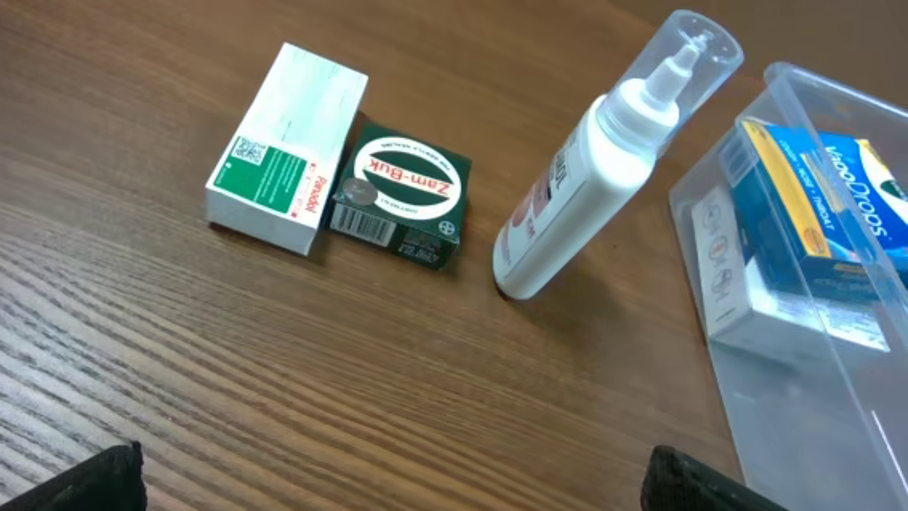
For the green Zam-Buk box at (401,193), what's the left/right correction for the gripper? Answer in m.
Answer: Right: 0.003 m
For the container at (806,343), what's the left/right correction for the gripper?
[A] right: 0.188 m
[B] left: 0.188 m
Answer: A
For the white spray bottle, what's the left/right correction for the gripper?
[A] left: 0.081 m
[B] right: 0.081 m
Answer: B
For the white-and-green box at (273,177), what's the left/right correction for the gripper?
[A] right: 0.055 m
[B] left: 0.055 m
Answer: B
How far does the hand need to go straight ahead to be even with the container at (806,343)?
[A] 0.072 m
[B] 0.130 m
Answer: B
